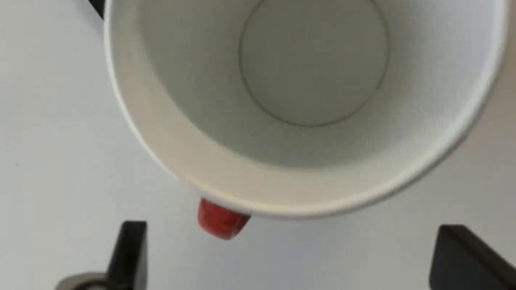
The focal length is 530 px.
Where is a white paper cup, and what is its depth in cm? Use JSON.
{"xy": [306, 35], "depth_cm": 24.2}
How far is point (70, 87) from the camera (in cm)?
29.6
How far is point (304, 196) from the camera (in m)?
0.131
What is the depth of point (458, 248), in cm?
14.6
